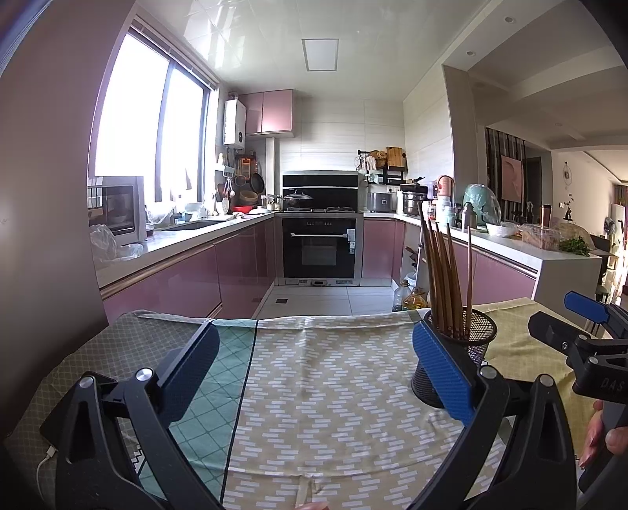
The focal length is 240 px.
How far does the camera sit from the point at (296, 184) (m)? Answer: 2.75 meters.
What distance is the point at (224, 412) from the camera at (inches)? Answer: Looks like 8 inches.
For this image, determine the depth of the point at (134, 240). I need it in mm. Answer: About 680 millimeters.
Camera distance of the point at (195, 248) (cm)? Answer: It's roughly 92 centimeters from the lens.
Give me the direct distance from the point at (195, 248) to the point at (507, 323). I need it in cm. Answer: Looks like 106 centimeters.
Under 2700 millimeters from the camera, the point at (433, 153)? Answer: Yes.
